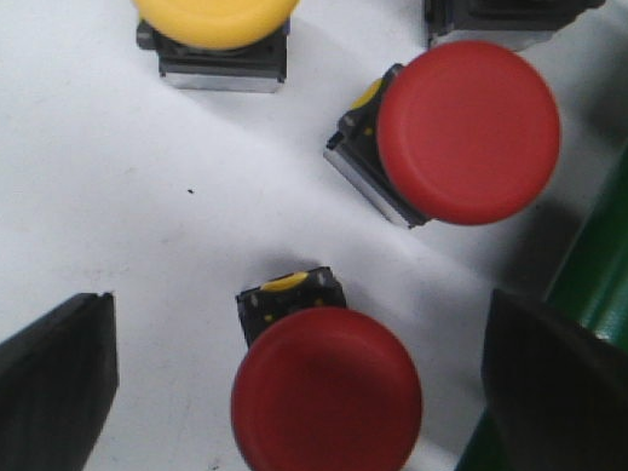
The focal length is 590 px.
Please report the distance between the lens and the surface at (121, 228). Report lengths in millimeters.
The depth is 188 mm.

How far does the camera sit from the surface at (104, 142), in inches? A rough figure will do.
Approximately 7 in.

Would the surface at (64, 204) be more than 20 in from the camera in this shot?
Nope

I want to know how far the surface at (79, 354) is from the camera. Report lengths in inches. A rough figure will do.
The surface at (79, 354) sits about 4 in away.

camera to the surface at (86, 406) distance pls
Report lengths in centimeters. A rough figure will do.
Maybe 10 cm.

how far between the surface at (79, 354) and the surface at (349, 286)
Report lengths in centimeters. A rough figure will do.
They're about 11 cm apart.

